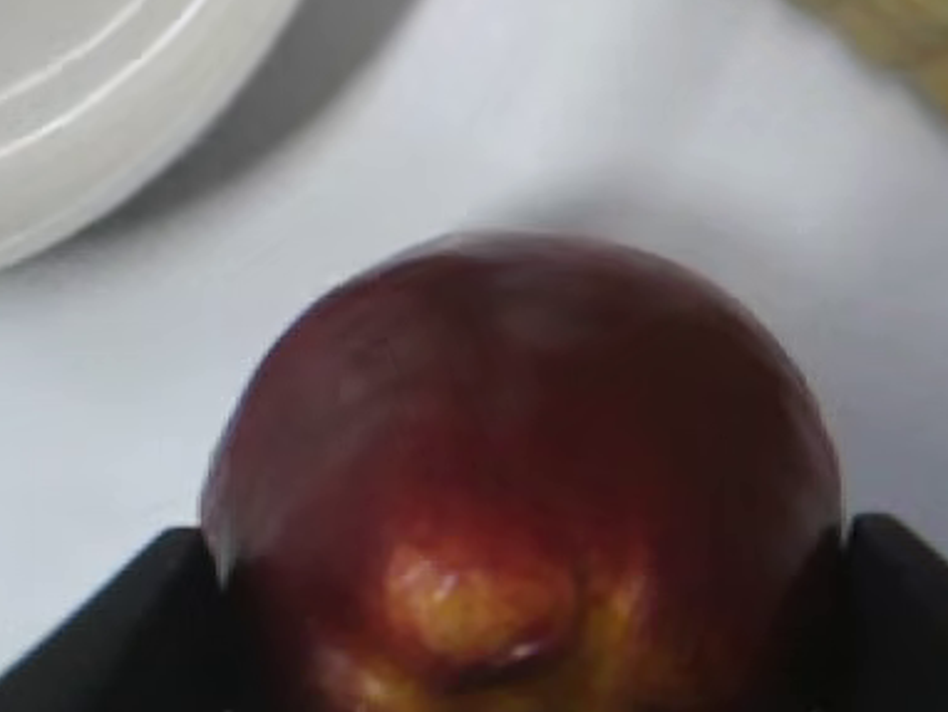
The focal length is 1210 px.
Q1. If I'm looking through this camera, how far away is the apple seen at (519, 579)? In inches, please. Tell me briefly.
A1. The camera is 3.8 inches from the apple seen at (519, 579).

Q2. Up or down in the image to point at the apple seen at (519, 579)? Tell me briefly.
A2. Up, in the image.

